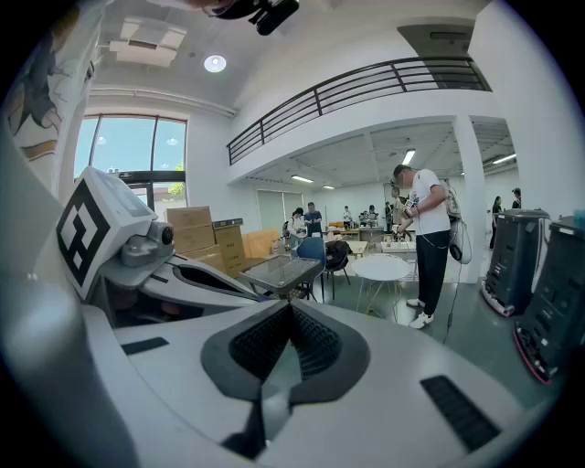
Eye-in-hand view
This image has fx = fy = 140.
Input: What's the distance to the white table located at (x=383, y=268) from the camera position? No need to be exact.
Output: 1.0 meters
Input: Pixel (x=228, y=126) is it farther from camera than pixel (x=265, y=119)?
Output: yes
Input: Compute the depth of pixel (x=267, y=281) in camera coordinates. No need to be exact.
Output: 1.0 meters
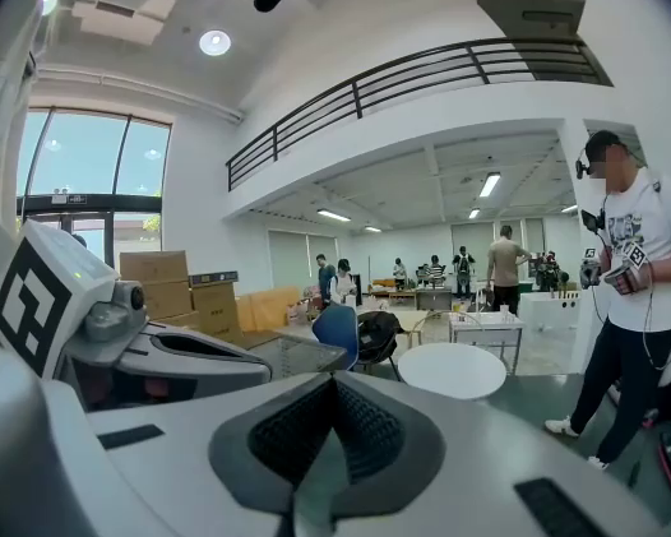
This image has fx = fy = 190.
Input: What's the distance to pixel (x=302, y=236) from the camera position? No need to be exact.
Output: 4.6 meters
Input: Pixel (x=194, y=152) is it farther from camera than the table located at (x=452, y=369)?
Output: yes
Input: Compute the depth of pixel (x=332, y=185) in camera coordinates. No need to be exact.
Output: 2.9 meters
